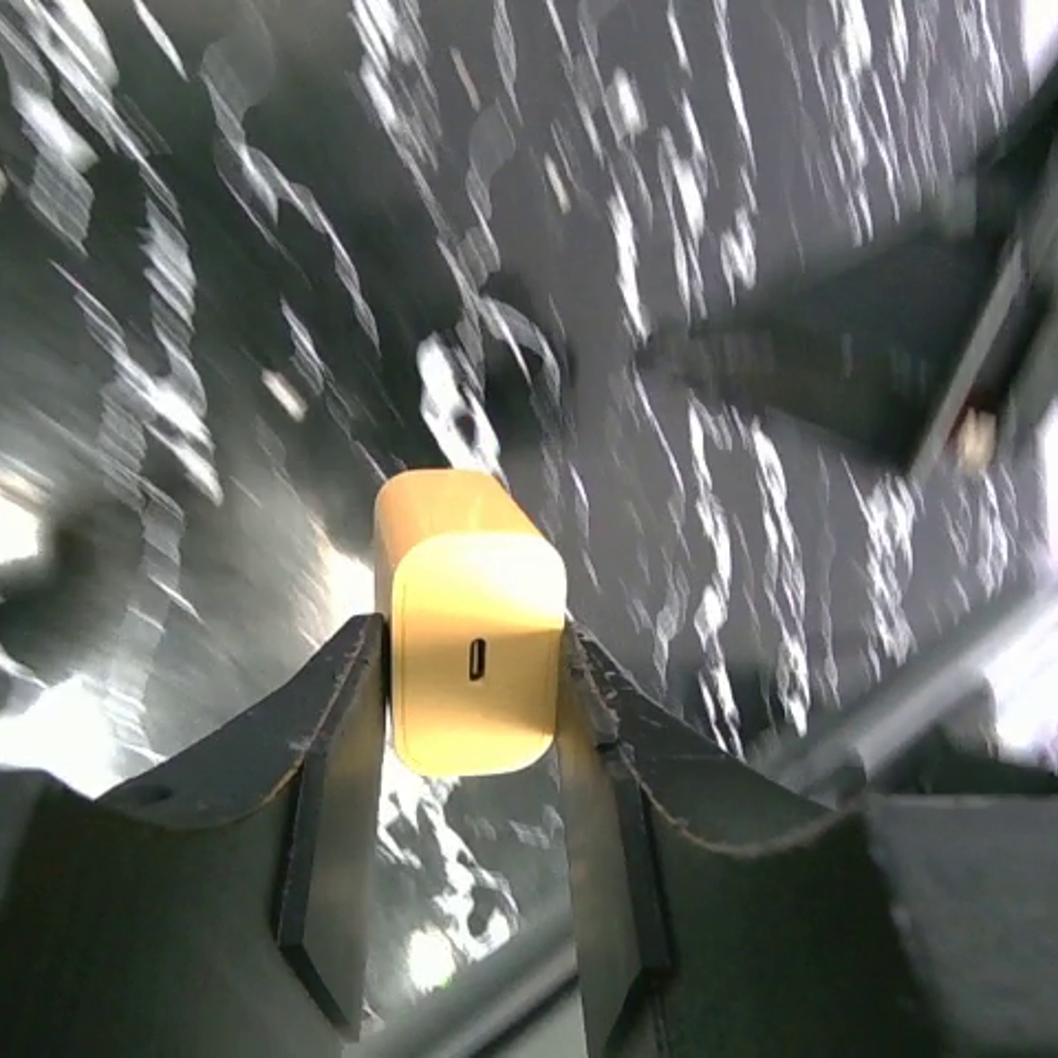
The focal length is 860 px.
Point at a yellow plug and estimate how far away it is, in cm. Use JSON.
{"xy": [470, 583], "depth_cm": 13.3}
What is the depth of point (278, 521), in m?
0.241
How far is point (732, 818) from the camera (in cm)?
6.9
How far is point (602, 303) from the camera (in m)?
0.326
